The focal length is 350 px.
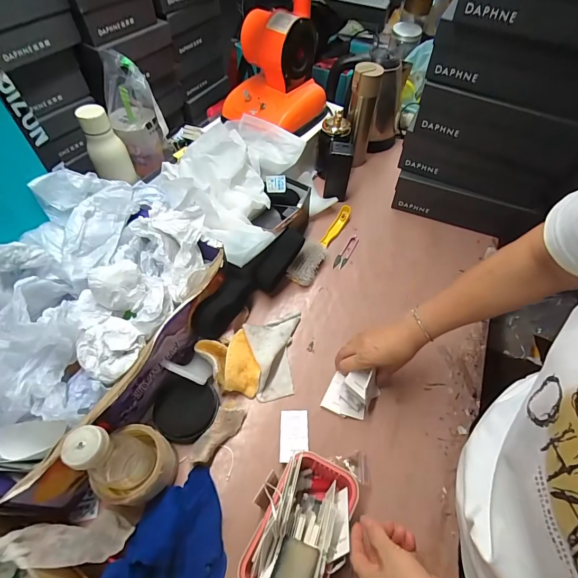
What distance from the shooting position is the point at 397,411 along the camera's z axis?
0.568 m

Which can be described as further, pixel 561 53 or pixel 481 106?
pixel 481 106

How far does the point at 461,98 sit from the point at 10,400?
822 mm

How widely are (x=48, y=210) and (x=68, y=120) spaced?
0.862 ft

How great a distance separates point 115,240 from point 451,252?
66.7 centimetres

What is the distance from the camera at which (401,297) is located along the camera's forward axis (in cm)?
69.5

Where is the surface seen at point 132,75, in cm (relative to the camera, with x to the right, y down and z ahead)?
(-28.1, -38.9, 65.6)

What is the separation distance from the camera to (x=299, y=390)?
591mm

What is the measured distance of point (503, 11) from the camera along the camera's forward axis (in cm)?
48.4

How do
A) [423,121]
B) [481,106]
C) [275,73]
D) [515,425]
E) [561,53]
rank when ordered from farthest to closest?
[275,73] → [423,121] → [481,106] → [561,53] → [515,425]

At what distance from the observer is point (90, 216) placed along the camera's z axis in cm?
55.0

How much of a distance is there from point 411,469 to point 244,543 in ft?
0.836

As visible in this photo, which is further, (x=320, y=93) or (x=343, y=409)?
(x=320, y=93)

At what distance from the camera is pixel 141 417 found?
553 mm

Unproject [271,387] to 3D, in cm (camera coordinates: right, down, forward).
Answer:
(-2.7, 16.3, 59.2)

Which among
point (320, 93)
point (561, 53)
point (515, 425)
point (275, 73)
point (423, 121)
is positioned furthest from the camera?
point (320, 93)

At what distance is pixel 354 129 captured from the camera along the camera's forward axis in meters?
0.854

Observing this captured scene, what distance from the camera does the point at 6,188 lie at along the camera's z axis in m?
0.510

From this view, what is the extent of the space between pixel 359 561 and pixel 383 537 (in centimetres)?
4.2

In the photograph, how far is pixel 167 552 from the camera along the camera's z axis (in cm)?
44.6

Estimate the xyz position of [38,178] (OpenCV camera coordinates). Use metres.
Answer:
(-0.363, -0.163, 0.541)

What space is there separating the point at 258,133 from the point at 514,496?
741 mm

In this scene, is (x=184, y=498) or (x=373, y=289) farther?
(x=373, y=289)
